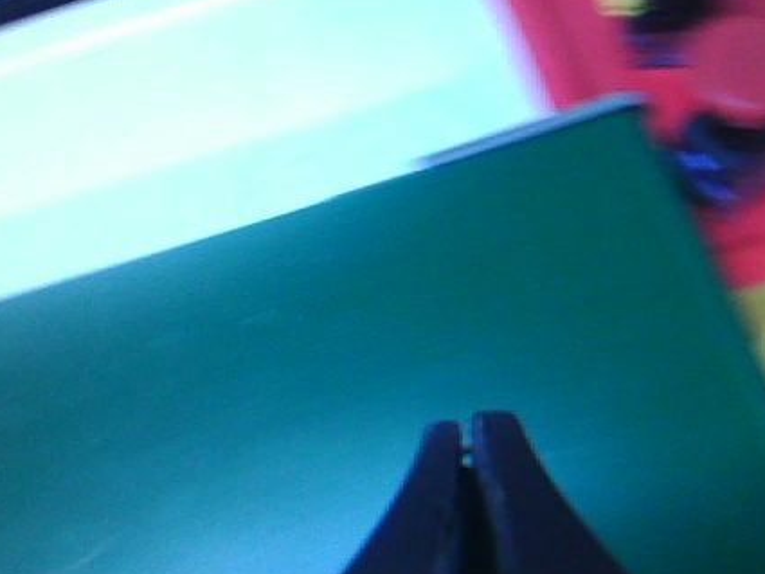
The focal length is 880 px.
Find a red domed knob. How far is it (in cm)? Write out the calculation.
Location: (749, 63)
Opposite edges: (747, 18), (747, 125)
Span in the image = 125 − 18 = 107 px
Real span ≈ 3.5 cm
Distance from the camera = focal length × real span / span in the image = 880 × 3.5 / 107 = 28.8 cm
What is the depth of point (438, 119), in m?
0.378
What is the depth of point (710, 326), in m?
0.259
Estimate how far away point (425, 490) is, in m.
0.092
